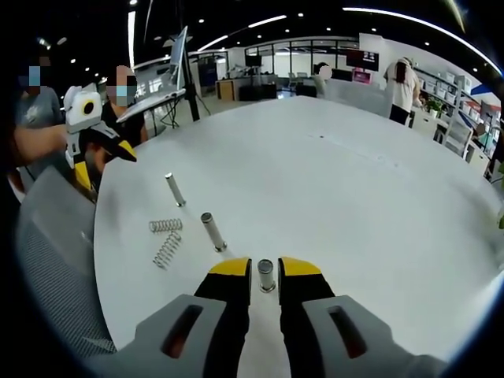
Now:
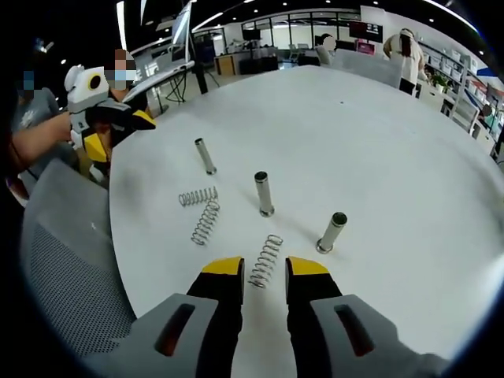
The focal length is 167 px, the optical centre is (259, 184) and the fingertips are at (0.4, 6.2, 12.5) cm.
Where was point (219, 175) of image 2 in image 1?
[187, 207]
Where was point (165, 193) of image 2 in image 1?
[139, 218]
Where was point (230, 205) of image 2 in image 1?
[191, 237]
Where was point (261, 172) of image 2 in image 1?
[207, 213]
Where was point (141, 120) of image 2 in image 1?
[125, 152]
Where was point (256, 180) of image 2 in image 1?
[202, 220]
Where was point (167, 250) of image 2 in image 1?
[135, 268]
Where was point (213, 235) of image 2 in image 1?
[172, 261]
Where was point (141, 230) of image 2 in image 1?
[116, 248]
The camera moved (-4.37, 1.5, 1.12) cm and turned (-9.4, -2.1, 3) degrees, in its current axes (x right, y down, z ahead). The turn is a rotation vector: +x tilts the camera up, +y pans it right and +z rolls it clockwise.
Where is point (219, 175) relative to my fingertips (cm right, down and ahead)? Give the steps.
In image 1: (187, 207)
Lens distortion: too large to triangulate
Depth by eye ≈ 23.3 cm
Right of the camera ≈ -5.8 cm
Down from the camera ≈ -1.4 cm
Offset = (right, down, depth) - fingertips = (-5.8, -1.4, 23.3) - (0.4, 6.2, 12.5) = (-6.2, -7.6, 10.8) cm
Is that point where the fingertips would close? no
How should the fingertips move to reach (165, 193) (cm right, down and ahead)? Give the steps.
In image 1: (139, 218)
Lens distortion: too large to triangulate
Depth by eye ≈ 22.4 cm
Right of the camera ≈ -14.2 cm
Down from the camera ≈ 1.3 cm
Offset = (right, down, depth) - fingertips = (-14.2, 1.3, 22.4) - (0.4, 6.2, 12.5) = (-14.6, -4.9, 9.9) cm
Is that point where the fingertips would close? no
